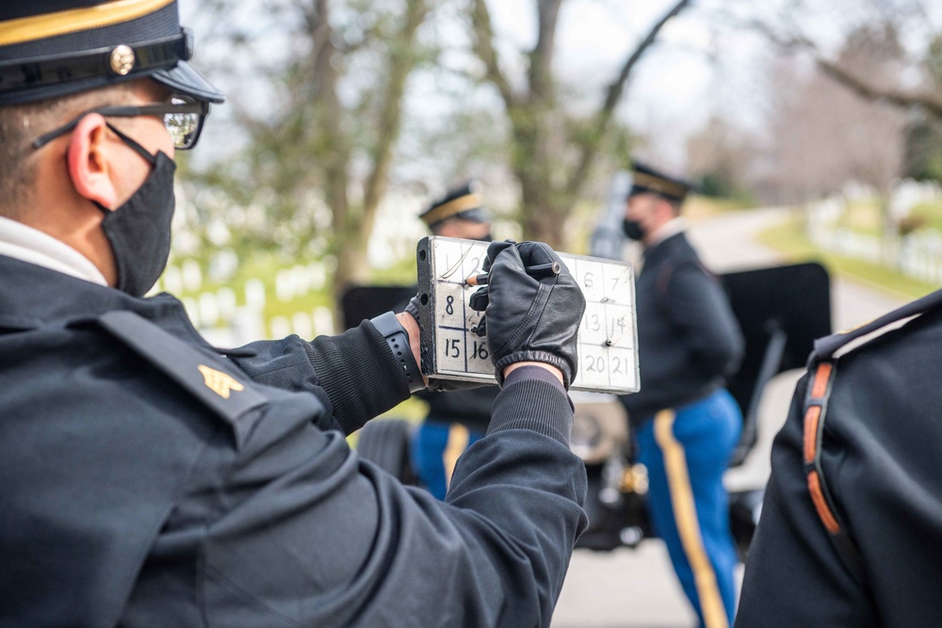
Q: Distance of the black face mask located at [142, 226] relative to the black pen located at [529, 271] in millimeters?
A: 348
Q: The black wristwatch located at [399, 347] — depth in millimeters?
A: 1312
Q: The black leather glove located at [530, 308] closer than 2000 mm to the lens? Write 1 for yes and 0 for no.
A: 1
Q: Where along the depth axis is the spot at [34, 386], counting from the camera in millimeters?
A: 969
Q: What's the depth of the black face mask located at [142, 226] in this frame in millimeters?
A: 1101
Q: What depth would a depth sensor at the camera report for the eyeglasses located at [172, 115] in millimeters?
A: 1144
